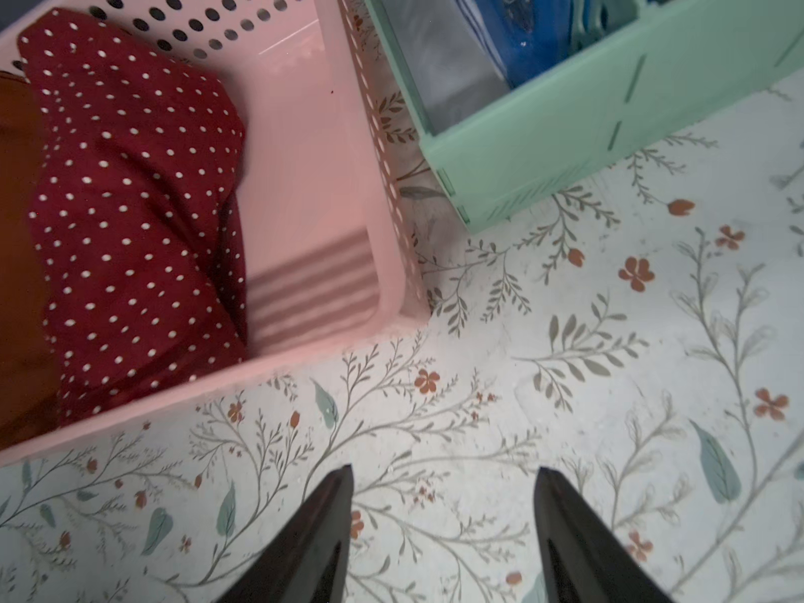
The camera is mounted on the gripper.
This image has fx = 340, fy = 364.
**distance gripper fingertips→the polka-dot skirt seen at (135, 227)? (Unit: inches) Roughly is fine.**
9in from the fingertips.

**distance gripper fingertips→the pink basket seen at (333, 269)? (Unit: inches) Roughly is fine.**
7in from the fingertips.

